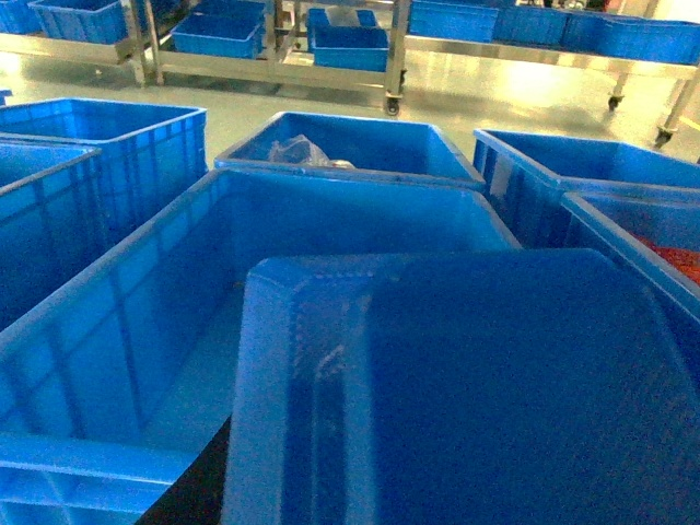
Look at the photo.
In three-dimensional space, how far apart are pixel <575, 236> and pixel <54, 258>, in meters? 0.591 m
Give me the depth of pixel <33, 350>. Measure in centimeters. 22.4 cm
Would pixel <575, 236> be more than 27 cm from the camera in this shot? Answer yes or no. Yes
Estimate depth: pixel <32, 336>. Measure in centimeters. 22.3 cm
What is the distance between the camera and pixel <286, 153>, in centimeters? 76.5 cm
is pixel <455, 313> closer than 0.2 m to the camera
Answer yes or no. Yes
